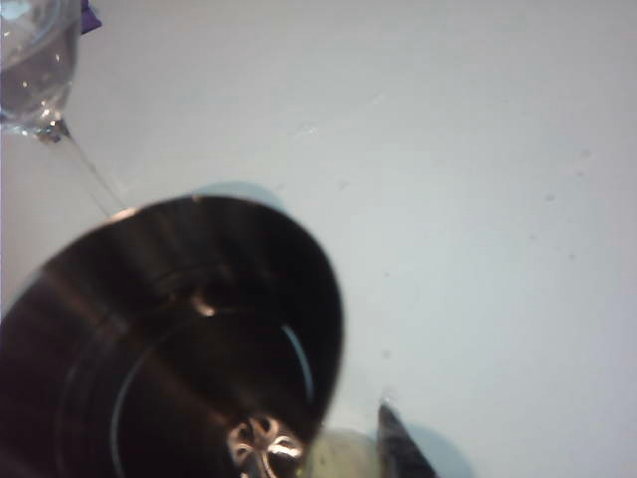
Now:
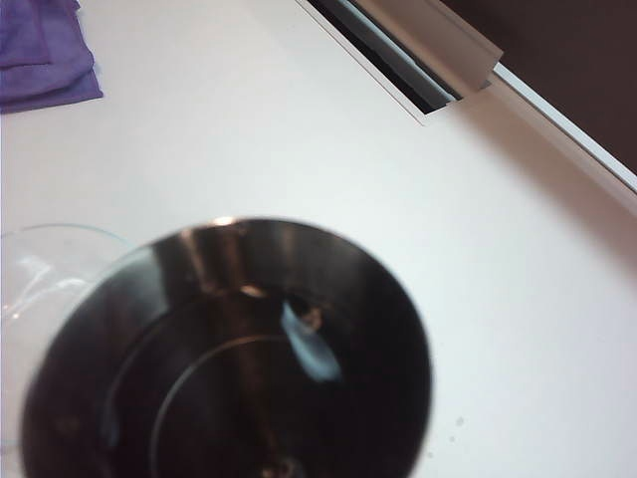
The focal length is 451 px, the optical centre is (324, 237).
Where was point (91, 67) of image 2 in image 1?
[86, 4]
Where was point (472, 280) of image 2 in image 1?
[554, 25]
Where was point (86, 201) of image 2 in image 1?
[86, 96]
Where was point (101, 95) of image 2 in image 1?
[98, 24]
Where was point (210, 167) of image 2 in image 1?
[208, 37]
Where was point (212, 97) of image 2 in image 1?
out of view
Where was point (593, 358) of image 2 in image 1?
out of view
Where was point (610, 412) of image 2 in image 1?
out of view
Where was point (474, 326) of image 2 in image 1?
[573, 62]
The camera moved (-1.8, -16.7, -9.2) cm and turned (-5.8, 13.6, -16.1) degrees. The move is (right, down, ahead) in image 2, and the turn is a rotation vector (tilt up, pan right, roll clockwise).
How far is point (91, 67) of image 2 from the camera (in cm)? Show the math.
Match in image 1: (86, 4)
Lens distortion: small
Without the rotation = (86, 4) rotated by (5.8, -13.6, 16.1) degrees = (8, -192)
Parallax in y = -192 - 67 = -259 px
Pixels from centre = -192 - 237 = -429 px
Depth = (focal length * move down - pixels from centre * move ahead) / parallax = (451 * (-16.7) - (-429) * (-9.2)) / (-259) = (-7531.7 - 3946.8) / (-259) = -11478.5 / (-259) = 44.3 cm
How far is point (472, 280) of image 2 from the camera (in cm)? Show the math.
Match in image 1: (554, 25)
Lens distortion: small
Without the rotation = (554, 25) rotated by (5.8, -13.6, 16.1) degrees = (491, 47)
Parallax in y = 47 - 280 = -233 px
Pixels from centre = 47 - 237 = -190 px
Depth = (focal length * move down - pixels from centre * move ahead) / parallax = (451 * (-16.7) - (-190) * (-9.2)) / (-233) = (-7531.7 - 1748) / (-233) = -9279.7 / (-233) = 39.8 cm
